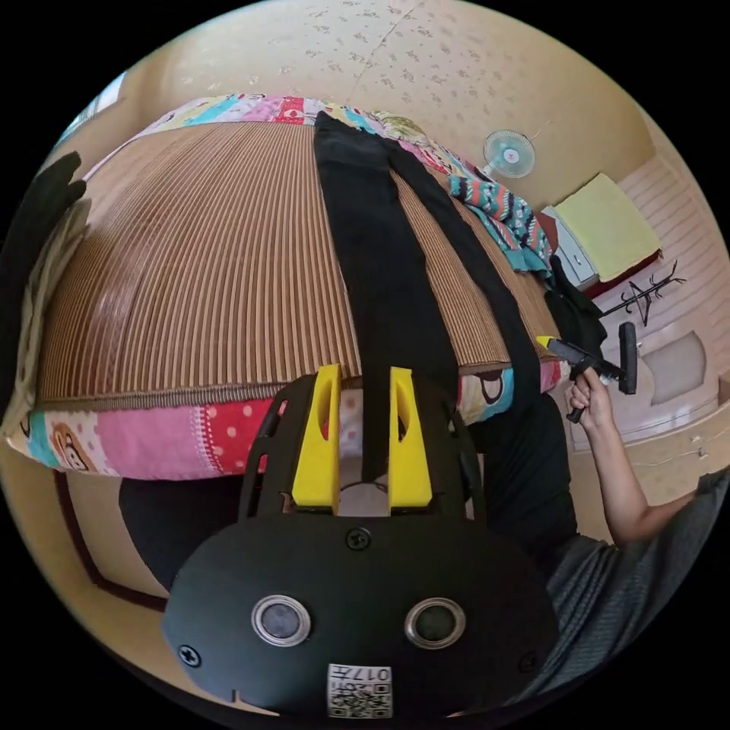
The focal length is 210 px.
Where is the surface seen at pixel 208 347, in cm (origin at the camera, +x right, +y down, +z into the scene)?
(-13.9, -2.4, 15.6)

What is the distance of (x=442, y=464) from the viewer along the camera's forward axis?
0.234ft

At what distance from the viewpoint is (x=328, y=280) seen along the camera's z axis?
221 millimetres

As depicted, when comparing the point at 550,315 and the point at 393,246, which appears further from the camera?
the point at 550,315

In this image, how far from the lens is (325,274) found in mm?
221

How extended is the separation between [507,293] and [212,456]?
1.889 ft

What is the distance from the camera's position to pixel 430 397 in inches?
3.90

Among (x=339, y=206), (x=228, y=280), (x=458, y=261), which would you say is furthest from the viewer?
(x=458, y=261)

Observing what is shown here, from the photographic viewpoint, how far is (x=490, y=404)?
1.034 feet

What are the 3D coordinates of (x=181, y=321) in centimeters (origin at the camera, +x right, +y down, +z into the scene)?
(-17.3, -4.9, 15.0)

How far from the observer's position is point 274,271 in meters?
0.200

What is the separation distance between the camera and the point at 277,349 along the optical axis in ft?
0.582

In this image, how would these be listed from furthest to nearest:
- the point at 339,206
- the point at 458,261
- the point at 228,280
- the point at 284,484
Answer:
the point at 458,261
the point at 339,206
the point at 228,280
the point at 284,484

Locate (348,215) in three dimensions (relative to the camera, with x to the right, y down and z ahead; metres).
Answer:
(-0.029, -0.232, 0.262)

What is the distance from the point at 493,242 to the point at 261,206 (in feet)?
2.124

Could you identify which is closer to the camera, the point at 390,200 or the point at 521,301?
the point at 390,200

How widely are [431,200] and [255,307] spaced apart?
499mm

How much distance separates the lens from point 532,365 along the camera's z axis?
14.29 inches

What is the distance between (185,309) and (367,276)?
0.659ft

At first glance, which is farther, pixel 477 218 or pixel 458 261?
pixel 477 218

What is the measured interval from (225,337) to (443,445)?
187 millimetres

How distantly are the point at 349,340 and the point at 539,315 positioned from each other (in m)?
0.635

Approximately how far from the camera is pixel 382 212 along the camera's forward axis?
0.962 feet
